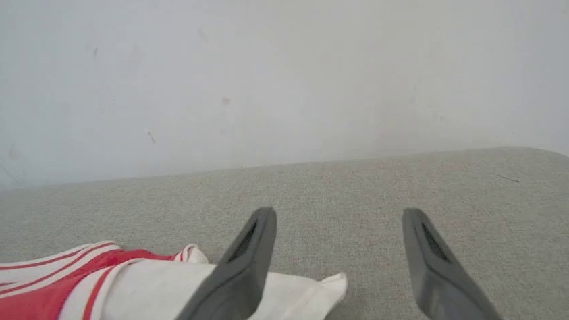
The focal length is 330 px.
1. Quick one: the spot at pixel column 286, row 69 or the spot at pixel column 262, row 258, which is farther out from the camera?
the spot at pixel column 286, row 69
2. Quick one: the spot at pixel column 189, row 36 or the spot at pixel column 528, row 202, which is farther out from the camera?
the spot at pixel column 189, row 36
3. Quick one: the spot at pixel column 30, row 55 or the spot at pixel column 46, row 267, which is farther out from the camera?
the spot at pixel column 30, row 55
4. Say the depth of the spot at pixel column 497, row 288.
around 0.196 m
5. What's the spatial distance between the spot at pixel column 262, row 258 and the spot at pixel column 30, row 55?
around 0.544 m
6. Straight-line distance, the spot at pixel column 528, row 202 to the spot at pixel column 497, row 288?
around 0.122 m
